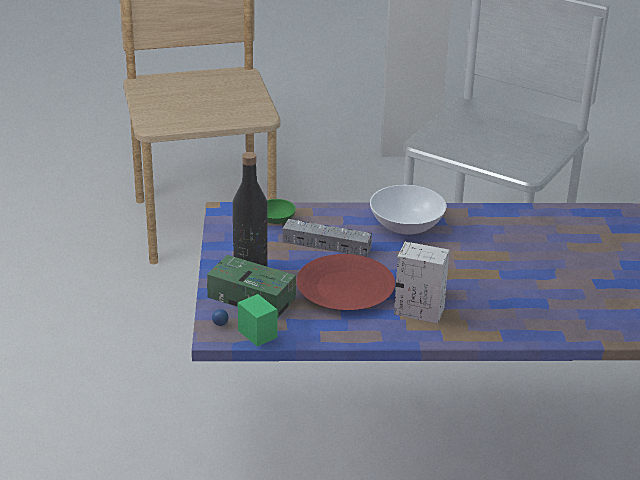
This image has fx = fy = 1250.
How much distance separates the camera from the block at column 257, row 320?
255 cm
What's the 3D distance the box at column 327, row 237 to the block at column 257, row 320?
40 cm
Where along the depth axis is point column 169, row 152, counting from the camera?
453 cm
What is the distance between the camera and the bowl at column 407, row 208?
304 cm
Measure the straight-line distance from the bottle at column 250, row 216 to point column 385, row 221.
38 cm
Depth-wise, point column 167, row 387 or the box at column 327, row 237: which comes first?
the box at column 327, row 237
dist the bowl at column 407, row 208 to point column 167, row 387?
87 cm
